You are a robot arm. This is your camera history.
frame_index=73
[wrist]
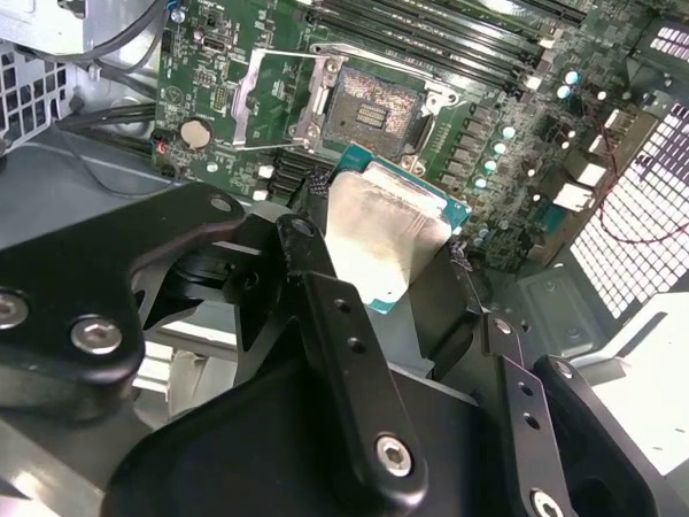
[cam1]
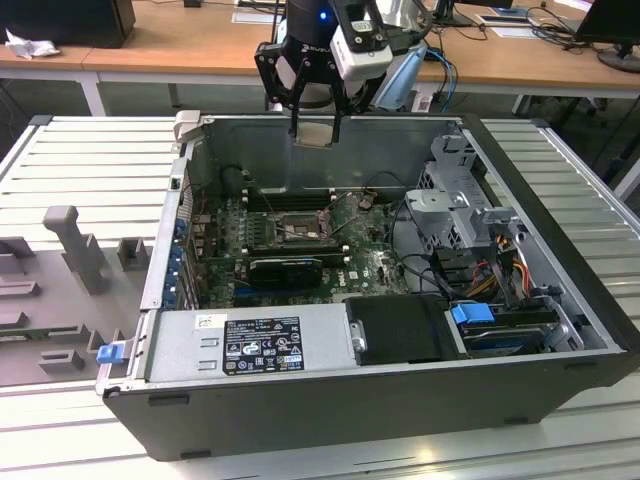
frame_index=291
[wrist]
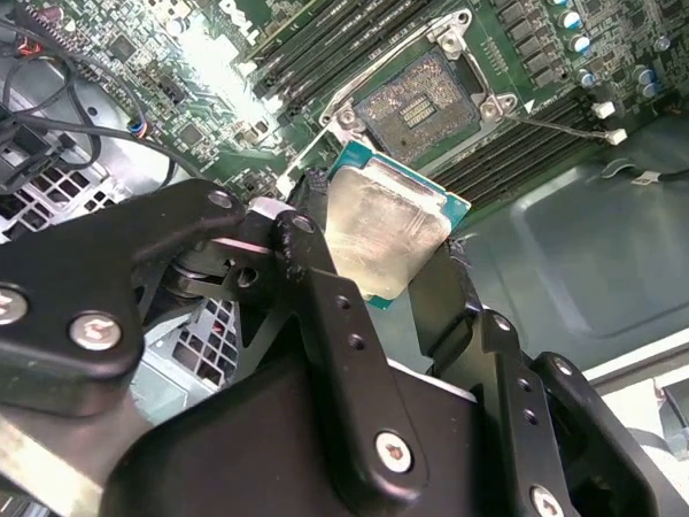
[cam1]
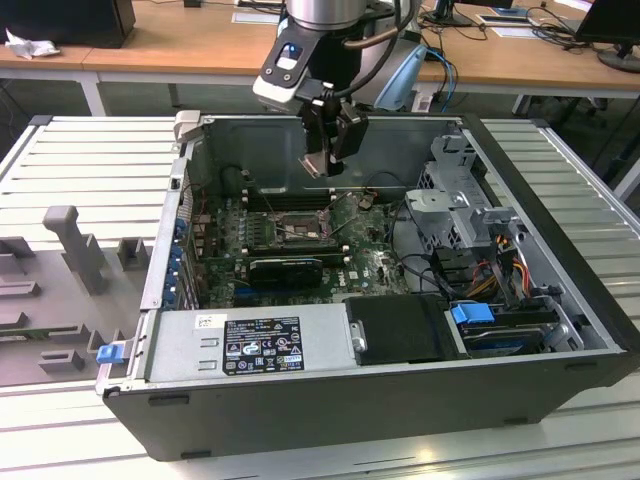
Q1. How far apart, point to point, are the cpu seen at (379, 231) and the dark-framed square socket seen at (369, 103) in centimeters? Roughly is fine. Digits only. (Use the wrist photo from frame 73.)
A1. 18

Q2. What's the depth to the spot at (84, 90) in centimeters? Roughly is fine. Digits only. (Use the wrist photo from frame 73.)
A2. 32

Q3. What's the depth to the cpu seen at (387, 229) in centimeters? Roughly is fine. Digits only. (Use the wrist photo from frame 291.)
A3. 15

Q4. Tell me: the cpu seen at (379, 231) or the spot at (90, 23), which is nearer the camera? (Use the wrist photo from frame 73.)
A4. cpu seen at (379, 231)

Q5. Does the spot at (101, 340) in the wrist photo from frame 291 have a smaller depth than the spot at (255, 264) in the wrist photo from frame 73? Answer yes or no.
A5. yes

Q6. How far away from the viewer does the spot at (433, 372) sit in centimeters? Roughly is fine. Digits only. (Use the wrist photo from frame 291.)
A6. 12

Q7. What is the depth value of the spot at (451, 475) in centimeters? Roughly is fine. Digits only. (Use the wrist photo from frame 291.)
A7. 7

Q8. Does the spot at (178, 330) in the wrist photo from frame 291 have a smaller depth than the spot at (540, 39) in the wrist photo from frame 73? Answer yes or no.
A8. no

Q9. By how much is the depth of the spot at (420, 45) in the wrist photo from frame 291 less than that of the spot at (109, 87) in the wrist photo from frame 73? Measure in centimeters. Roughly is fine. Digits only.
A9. 7

